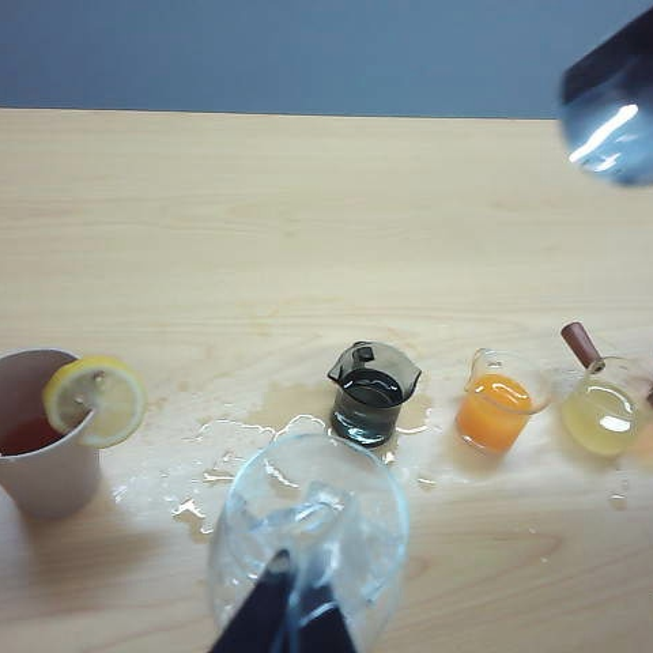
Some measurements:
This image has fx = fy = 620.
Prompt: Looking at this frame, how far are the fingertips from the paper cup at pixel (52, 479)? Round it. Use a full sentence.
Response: Distance from the claw tips to the paper cup is estimated at 0.31 metres.

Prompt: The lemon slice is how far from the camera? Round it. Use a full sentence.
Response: Measured from the camera, the lemon slice is 0.35 metres away.

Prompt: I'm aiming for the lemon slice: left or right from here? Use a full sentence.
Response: From the hand's current position, the lemon slice is to the left.

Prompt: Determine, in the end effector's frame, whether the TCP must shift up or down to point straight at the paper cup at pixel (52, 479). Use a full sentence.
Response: In the gripper's own frame, pointing straight at the paper cup at pixel (52, 479) requires the gripper to move down.

